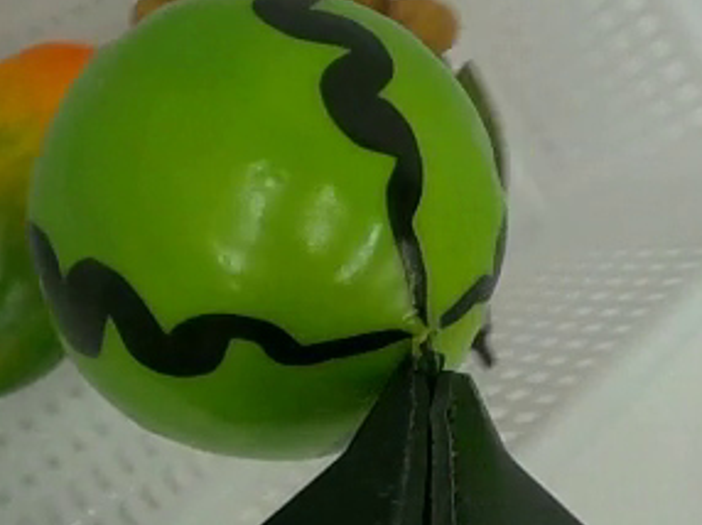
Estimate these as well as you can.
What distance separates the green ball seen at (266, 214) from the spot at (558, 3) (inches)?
They're about 11.4 in apart.

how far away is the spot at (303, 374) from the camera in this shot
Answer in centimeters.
I'd say 13.8 cm.

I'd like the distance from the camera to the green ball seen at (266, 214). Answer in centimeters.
About 13.2 cm from the camera.

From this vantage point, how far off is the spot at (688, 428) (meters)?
Roughly 0.443 m.

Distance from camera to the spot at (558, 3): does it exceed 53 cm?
No.

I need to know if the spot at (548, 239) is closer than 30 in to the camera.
Yes.

